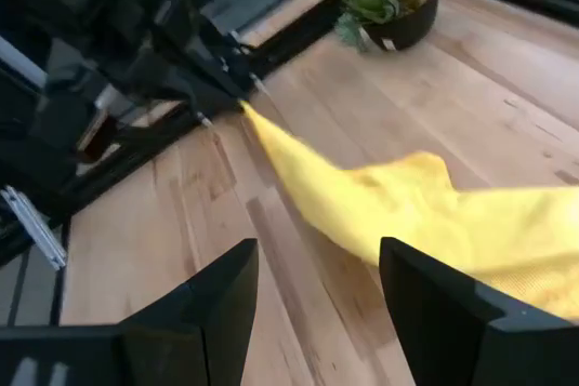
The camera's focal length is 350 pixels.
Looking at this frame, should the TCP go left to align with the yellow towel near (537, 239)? no
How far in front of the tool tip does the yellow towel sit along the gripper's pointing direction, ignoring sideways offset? 14.1 centimetres
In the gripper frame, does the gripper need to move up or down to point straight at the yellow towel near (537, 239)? down
